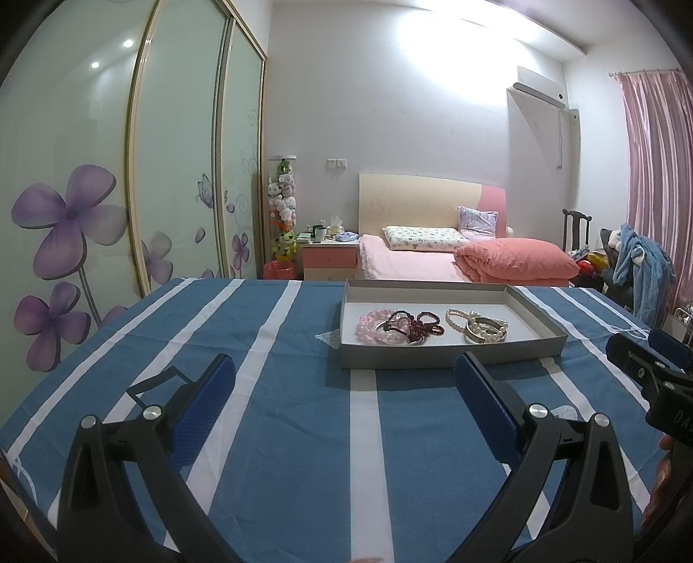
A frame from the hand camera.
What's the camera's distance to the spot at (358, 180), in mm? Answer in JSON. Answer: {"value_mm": 2239}
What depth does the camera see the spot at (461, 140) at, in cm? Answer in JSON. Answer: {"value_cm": 209.2}
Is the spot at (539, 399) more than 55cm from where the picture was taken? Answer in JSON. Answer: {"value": false}
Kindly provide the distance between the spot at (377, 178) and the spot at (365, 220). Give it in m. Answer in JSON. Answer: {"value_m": 0.392}
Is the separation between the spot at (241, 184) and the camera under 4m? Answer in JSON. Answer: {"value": true}
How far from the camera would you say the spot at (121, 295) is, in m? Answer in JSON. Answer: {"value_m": 0.657}
